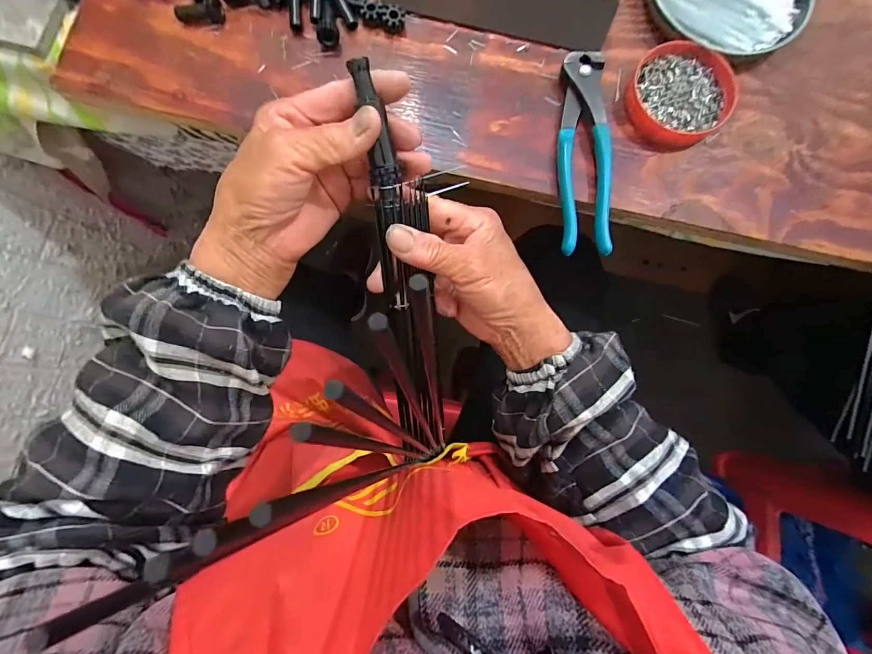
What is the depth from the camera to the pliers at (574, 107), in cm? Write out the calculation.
Edge pixels: (572, 51), (571, 254)
Physical span across the view ≈ 16.2 cm
Span in pixels = √((572 - 571)² + (254 - 51)²) = 203 px
Focal length ≈ 390 px
Depth = focal length × physical span / span in pixels = 390 × 16.2 / 203 = 31.1 cm
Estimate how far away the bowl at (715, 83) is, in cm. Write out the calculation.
Edge pixels: (624, 93), (738, 93)
Physical span across the view ≈ 9.2 cm
Span in pixels = 738 - 624 = 114 px
Depth = focal length × physical span / span in pixels = 390 × 9.2 / 114 = 31.5 cm
